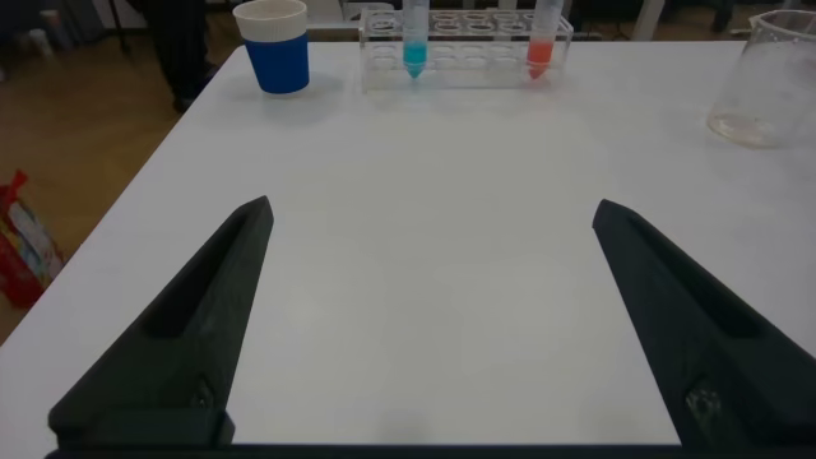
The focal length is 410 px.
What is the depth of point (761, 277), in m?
0.29
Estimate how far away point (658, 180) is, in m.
0.37
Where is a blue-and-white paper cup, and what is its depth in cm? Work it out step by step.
Location: (273, 55)
Opposite edges: (246, 47), (306, 46)
Apparent span = sqrt((306 - 246)^2 + (47 - 46)^2) = 60 px
True span: about 6.3 cm
Depth = focal length * true span / apparent span = 410 * 6.3 / 60 = 43.0 cm
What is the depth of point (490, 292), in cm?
27.7
